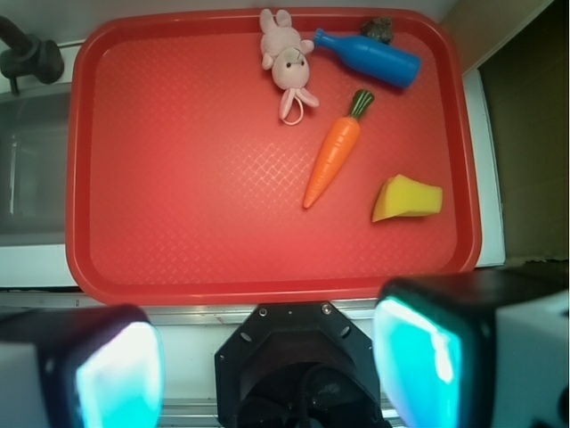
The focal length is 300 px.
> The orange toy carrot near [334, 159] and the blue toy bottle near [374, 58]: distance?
Approximately 10.4 cm.
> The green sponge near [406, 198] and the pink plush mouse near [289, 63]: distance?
Approximately 16.0 cm.
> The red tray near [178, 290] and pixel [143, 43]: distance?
Approximately 25.5 cm.
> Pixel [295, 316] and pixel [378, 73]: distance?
Approximately 24.4 cm.
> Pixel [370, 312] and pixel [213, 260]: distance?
Approximately 15.9 cm.
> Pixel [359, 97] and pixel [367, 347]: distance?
Approximately 23.0 cm.
